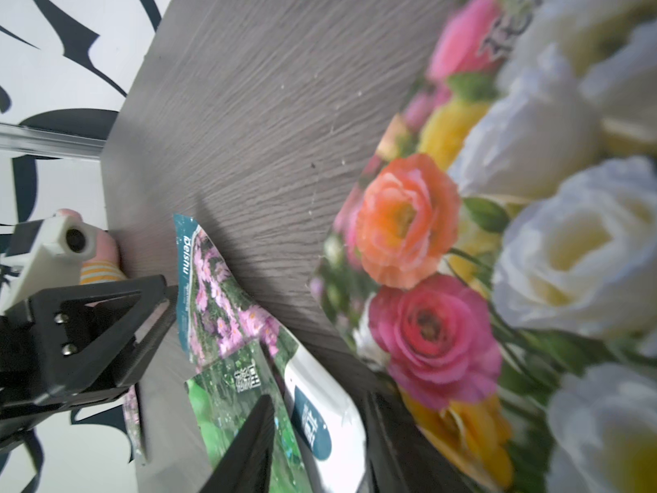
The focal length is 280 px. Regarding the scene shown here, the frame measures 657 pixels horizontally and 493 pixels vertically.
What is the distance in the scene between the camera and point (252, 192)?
140 millimetres

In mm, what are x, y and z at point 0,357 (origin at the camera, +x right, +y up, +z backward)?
(-179, -56, -148)

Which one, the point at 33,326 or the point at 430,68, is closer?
the point at 430,68

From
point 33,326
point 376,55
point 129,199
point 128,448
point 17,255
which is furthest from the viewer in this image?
point 128,448

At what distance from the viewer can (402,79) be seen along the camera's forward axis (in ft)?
0.258

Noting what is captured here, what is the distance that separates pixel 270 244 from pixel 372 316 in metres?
0.065

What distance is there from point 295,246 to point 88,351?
14.4 centimetres

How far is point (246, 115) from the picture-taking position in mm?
139

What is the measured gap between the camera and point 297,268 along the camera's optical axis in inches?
4.69

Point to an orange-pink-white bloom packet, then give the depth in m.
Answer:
[478,238], 0.064 m

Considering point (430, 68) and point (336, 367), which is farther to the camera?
point (336, 367)

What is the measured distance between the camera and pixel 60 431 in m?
0.477

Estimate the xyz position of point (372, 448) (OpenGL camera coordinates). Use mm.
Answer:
(13, -56, -81)

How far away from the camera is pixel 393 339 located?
83 millimetres

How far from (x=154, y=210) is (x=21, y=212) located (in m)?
0.387

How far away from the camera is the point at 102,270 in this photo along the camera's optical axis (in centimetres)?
36.6

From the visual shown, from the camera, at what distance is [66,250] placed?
0.204m

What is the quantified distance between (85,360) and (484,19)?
0.226 metres
